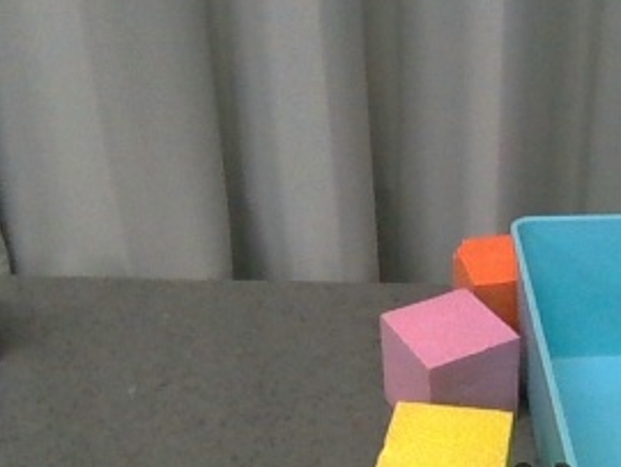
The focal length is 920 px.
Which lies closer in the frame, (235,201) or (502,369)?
(502,369)

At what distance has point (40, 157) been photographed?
712mm

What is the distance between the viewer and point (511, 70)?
610mm

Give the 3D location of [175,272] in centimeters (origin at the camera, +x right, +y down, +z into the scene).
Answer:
(-9.9, 3.0, 71.5)

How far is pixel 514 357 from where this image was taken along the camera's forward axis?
1.666 ft

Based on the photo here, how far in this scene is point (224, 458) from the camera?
0.529 meters

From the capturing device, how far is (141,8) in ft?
2.013

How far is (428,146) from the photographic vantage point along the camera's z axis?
0.673m

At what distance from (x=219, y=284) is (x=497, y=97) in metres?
0.250

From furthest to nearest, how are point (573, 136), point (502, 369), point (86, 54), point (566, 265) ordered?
point (573, 136), point (86, 54), point (566, 265), point (502, 369)

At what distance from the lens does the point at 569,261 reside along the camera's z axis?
1.812ft

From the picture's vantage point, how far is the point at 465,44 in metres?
0.621

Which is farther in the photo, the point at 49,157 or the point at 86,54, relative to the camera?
the point at 49,157

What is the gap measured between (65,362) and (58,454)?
0.305 feet

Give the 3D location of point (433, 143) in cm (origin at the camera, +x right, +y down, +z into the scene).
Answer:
(9.1, -6.5, 67.0)

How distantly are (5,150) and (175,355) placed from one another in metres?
0.214

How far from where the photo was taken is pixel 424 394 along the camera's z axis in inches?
19.71

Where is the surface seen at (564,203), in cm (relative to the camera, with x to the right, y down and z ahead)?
(19.8, -2.4, 69.8)

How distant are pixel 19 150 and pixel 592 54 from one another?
0.425m

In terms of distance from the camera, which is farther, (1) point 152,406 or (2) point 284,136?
(2) point 284,136

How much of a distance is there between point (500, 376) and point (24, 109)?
1.312ft

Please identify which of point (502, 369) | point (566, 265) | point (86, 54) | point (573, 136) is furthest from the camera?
point (573, 136)

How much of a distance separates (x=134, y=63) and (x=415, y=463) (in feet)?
1.130
